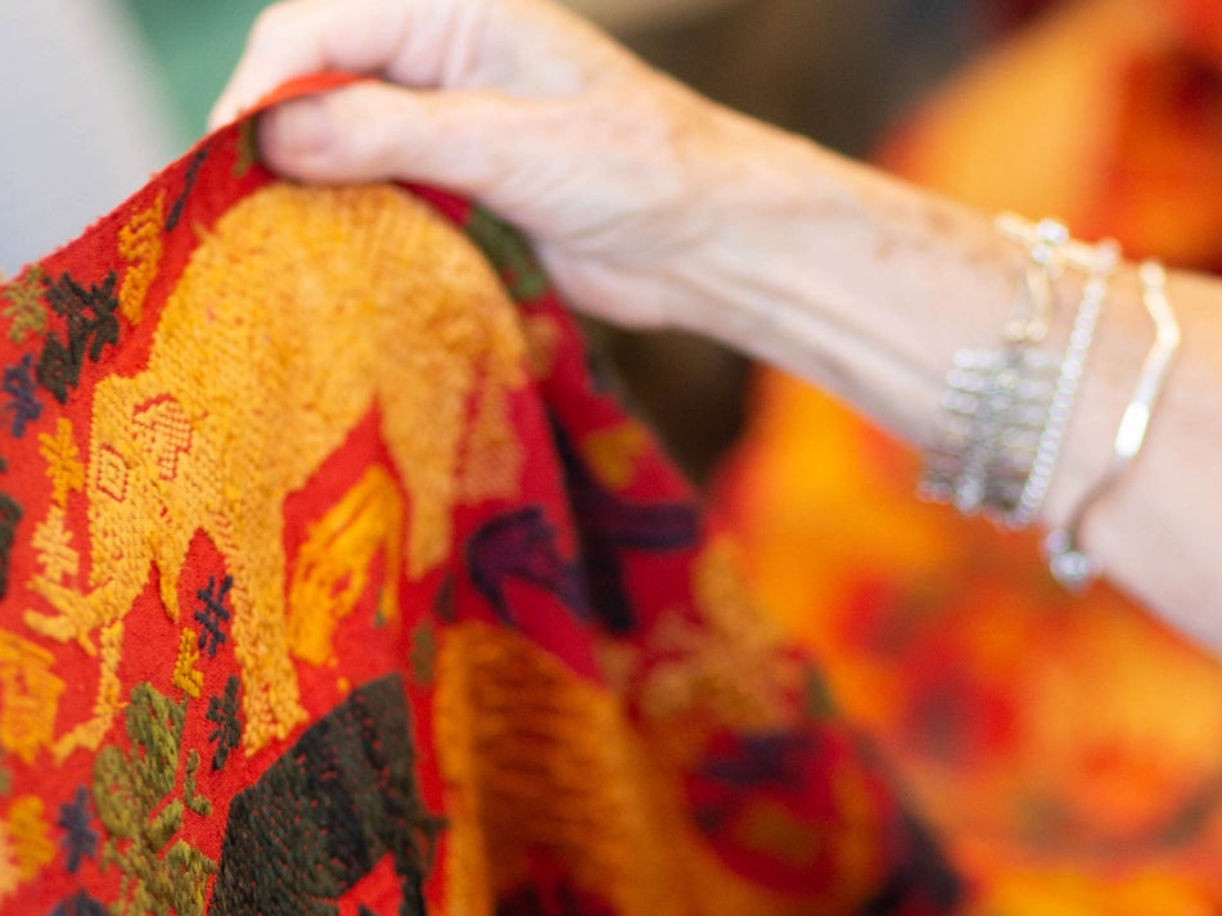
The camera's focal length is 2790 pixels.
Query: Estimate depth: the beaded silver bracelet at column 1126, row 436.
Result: 62.6cm
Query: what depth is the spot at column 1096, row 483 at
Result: 63.5cm
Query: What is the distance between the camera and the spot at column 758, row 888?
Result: 67.5cm
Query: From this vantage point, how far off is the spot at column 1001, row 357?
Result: 63.0cm
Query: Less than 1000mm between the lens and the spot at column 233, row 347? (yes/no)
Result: yes
